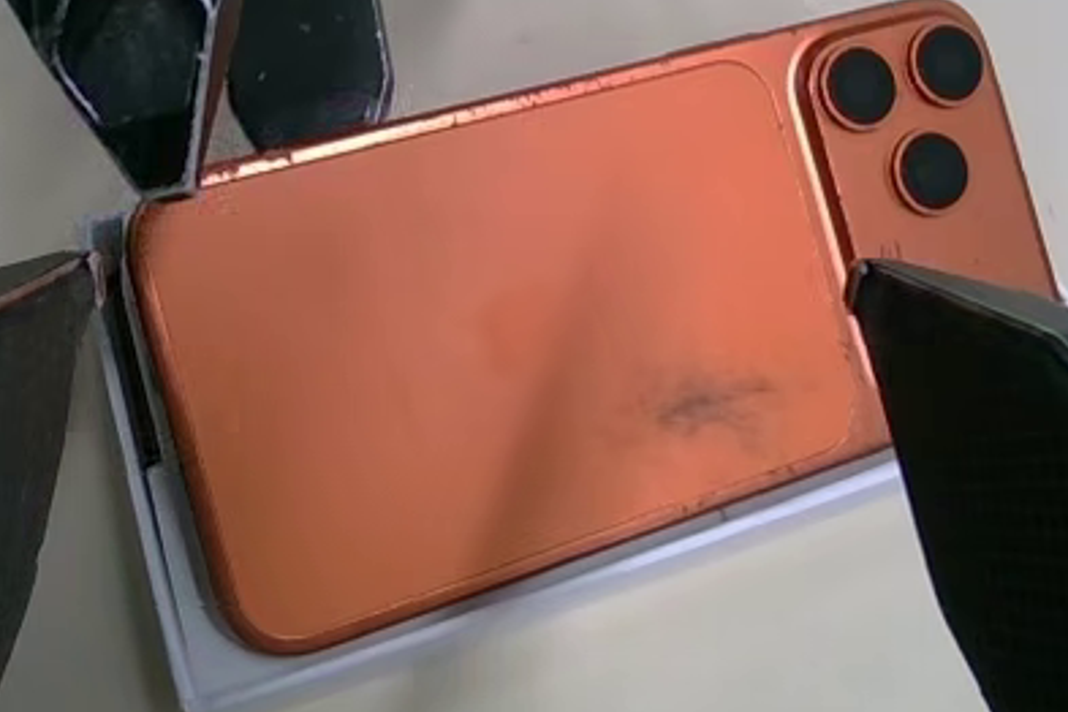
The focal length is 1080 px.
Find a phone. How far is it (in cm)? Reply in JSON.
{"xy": [493, 341], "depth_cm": 15.8}
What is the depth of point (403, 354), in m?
0.155
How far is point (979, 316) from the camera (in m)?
0.080
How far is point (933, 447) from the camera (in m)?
0.087
